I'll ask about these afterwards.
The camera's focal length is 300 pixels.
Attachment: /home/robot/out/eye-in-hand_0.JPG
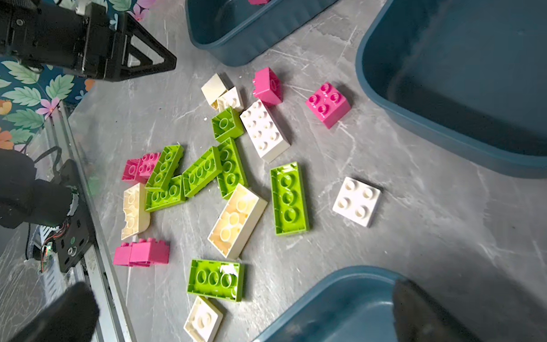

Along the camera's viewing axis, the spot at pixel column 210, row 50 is 36.0 centimeters out.
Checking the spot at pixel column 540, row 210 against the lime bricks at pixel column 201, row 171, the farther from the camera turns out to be the lime bricks at pixel column 201, row 171.
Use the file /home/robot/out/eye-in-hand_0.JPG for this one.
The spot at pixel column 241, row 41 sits 35.6 centimeters from the camera.
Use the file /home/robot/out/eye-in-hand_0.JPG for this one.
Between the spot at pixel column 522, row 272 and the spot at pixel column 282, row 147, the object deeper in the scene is the spot at pixel column 282, row 147.
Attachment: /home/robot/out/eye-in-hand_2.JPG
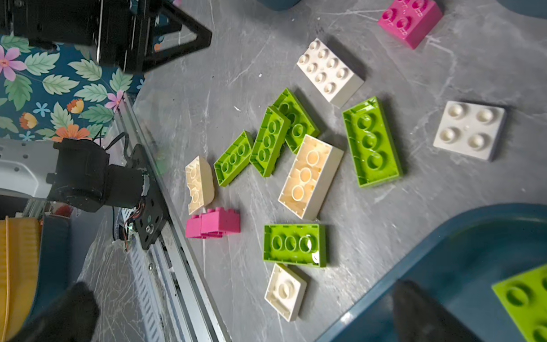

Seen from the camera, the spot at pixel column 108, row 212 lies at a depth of 60.4 centimeters.
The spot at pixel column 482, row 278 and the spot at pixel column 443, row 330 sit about 14.2 centimeters from each other.
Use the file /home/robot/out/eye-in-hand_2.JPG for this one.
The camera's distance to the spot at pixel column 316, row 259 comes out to 26.7 centimeters.
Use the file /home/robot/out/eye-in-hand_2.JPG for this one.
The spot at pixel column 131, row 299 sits 47.3 centimeters from the camera.
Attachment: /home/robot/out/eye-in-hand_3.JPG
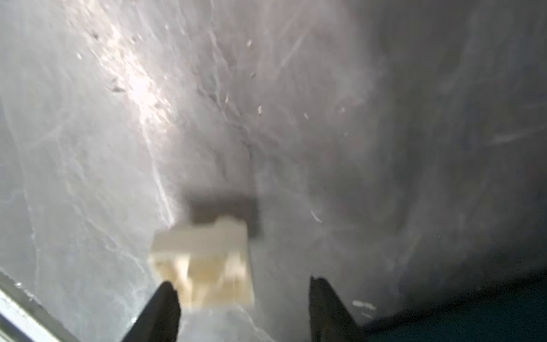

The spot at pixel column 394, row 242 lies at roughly 13.9 centimeters from the camera.
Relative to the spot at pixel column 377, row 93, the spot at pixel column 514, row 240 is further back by 4.0 centimeters.
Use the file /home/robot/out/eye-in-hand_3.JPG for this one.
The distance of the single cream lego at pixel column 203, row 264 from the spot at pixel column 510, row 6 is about 13.0 centimeters.
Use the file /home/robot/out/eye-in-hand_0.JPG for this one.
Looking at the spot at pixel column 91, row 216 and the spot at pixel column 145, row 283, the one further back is the spot at pixel column 91, row 216.
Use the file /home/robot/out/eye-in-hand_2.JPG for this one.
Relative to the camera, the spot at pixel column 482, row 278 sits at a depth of 20.0 centimeters.
